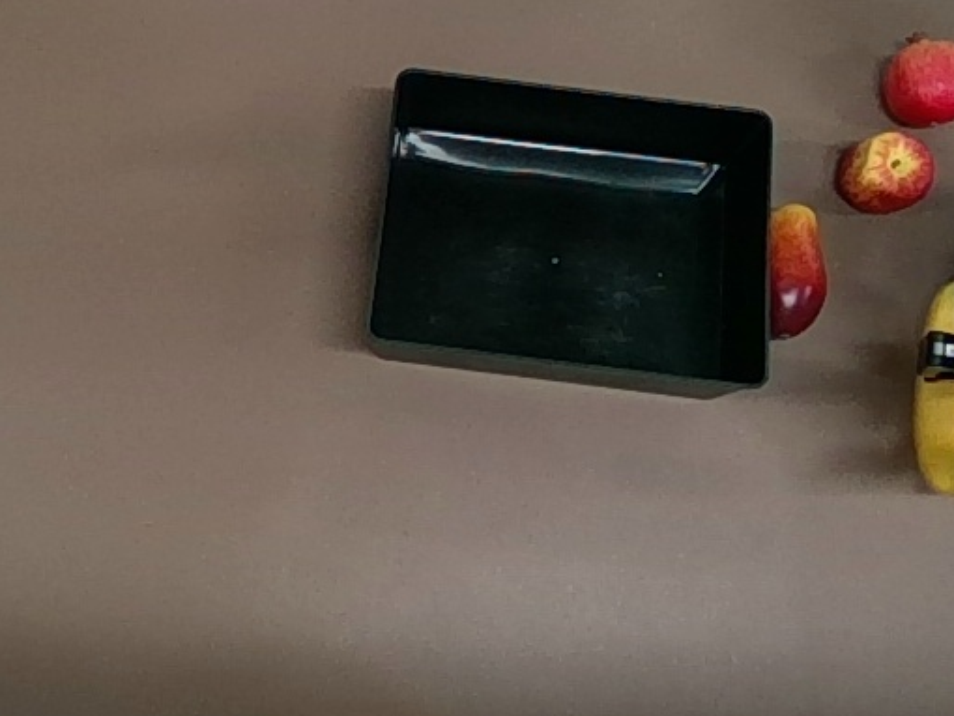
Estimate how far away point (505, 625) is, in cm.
100.1
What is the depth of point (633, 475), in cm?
103.7
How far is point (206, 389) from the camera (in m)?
1.063
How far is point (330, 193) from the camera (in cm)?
112.4
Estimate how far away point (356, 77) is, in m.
1.159
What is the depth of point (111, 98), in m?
1.151
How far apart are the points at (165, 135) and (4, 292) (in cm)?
20.6
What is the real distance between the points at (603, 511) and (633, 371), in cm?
12.4
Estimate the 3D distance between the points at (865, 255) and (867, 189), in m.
0.059
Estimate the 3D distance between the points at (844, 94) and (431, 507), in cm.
55.5
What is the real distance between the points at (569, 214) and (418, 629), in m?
0.387
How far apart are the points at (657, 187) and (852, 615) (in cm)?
39.4
